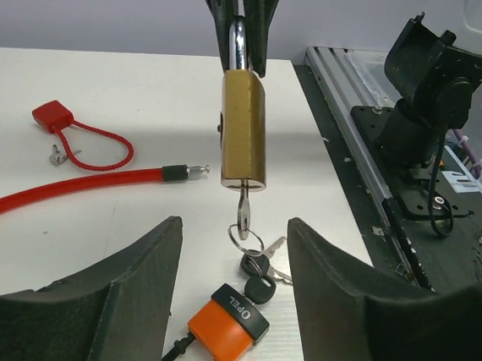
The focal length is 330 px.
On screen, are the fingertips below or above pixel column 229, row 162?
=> Below.
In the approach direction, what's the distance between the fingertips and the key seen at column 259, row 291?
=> 1.6cm.
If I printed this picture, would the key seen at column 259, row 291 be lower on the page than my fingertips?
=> Yes.
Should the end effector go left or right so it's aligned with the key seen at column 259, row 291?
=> Right.
